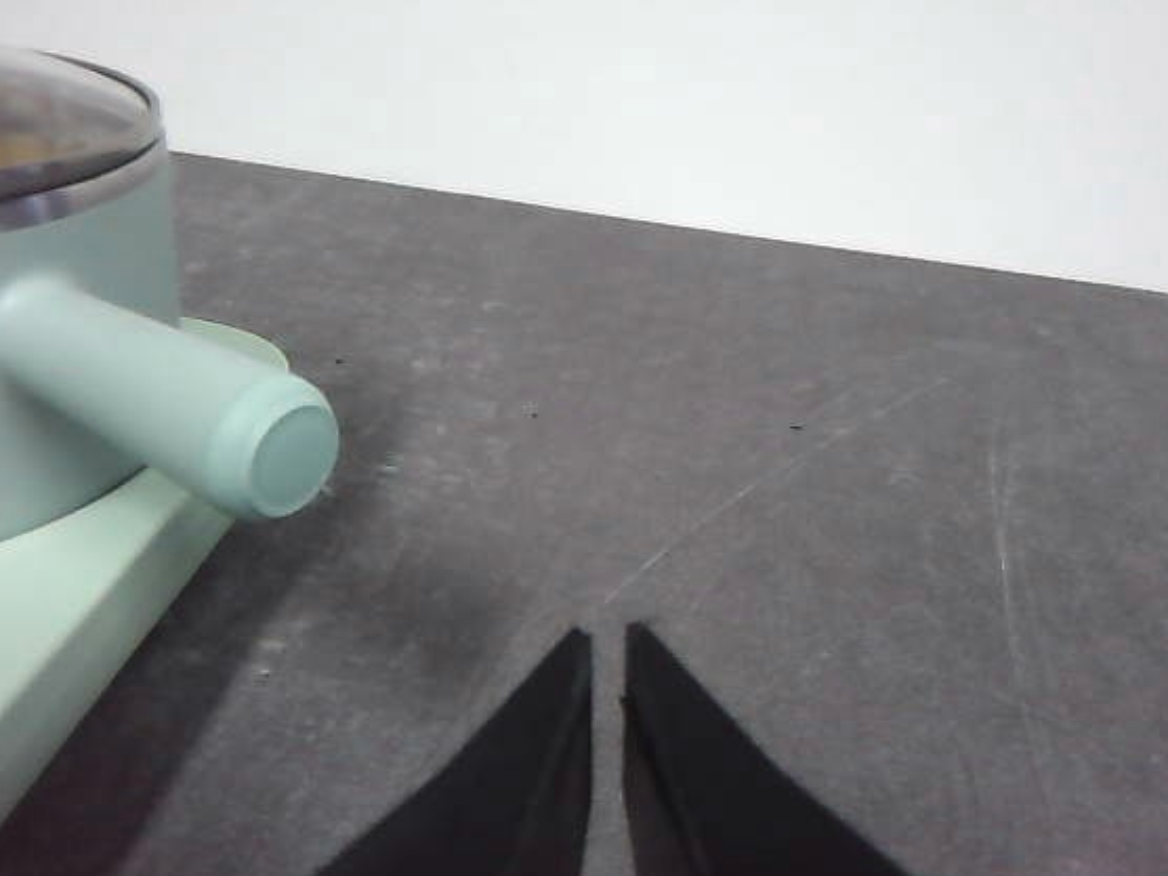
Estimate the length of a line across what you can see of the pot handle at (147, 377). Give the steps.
Real size ≈ 8.7 cm
Opposite edges: (3, 292), (323, 481)
Apparent size = √((323 − 3)² + (481 − 292)²) = 372 px
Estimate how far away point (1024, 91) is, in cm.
64.5
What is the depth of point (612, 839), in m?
0.254
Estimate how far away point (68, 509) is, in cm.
25.3
